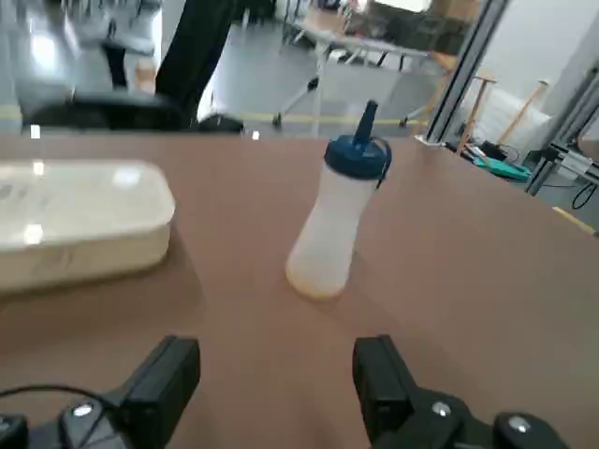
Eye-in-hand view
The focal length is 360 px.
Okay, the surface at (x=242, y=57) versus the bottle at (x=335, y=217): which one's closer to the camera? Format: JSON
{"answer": "bottle at (x=335, y=217)"}
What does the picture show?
A translucent squeeze bottle with a blue top and a cream-coloured container sit on a brown table in front of two black gripper fingers, with a workspace behind.
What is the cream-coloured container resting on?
It is resting on the brown table.
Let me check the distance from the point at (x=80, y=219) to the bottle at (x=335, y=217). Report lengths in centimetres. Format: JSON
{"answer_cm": 22}
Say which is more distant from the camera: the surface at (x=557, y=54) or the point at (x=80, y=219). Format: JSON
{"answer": "surface at (x=557, y=54)"}
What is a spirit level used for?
It is used to check whether a surface is perfectly horizontal or vertical.
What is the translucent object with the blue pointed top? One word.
Bottle
